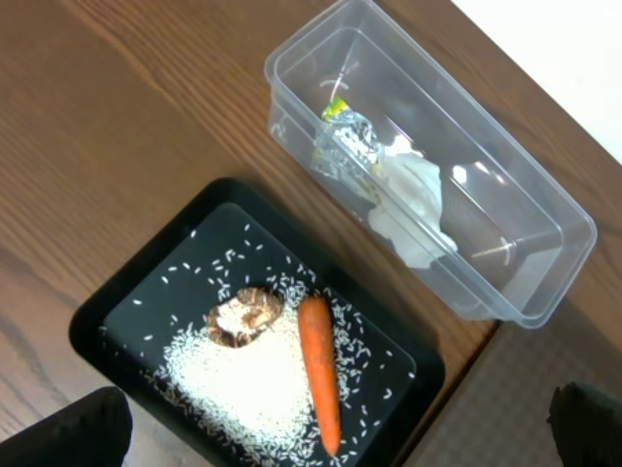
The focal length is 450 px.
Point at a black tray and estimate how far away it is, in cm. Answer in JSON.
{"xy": [231, 216], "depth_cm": 41.7}
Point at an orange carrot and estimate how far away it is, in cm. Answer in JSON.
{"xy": [316, 330], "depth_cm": 38.8}
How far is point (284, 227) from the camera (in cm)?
42.3
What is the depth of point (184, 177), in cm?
41.7
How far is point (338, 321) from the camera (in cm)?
42.3
